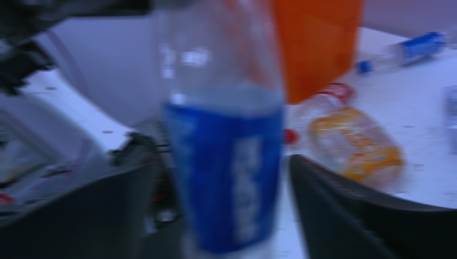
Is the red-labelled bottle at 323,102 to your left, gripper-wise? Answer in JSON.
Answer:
{"value": false}
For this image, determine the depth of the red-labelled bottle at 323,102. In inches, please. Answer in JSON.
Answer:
{"value_in": 19.9}
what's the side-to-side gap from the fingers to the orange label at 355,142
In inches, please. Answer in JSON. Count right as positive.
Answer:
{"right_in": 8.6}
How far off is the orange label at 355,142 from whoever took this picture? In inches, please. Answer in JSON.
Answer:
{"value_in": 15.3}
